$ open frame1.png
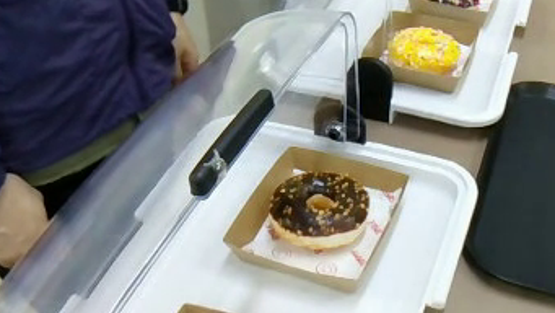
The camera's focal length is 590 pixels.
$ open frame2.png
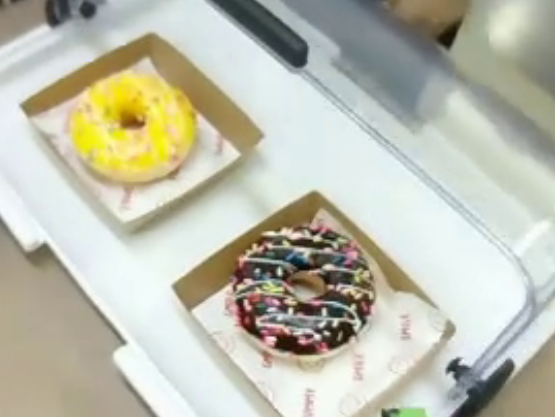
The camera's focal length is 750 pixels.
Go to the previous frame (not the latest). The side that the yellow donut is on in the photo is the right.
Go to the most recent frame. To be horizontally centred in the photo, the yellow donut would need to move right.
